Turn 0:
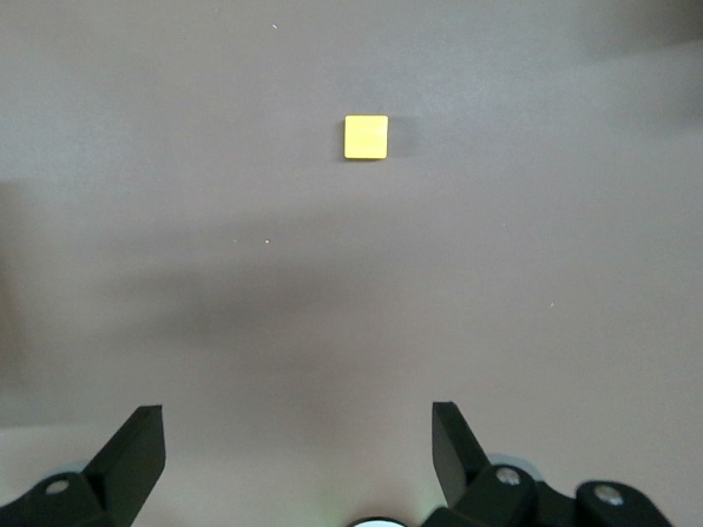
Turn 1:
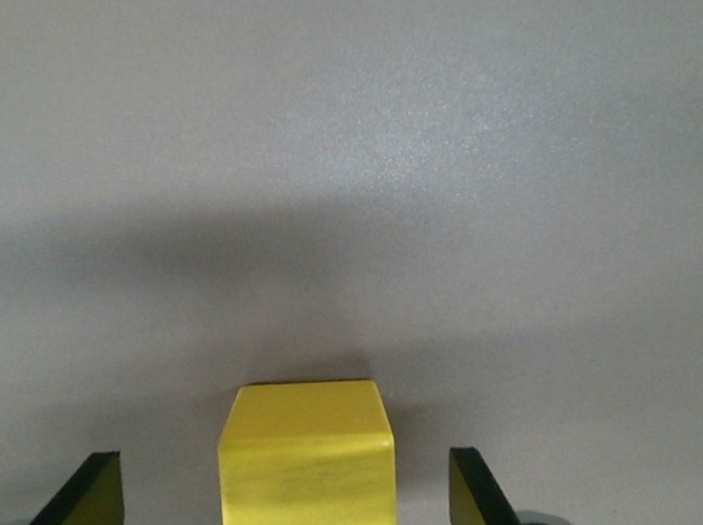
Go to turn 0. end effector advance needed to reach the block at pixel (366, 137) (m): 0.397
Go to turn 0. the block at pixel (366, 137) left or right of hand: right
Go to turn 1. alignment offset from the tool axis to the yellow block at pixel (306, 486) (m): right by 0.006, down by 0.005
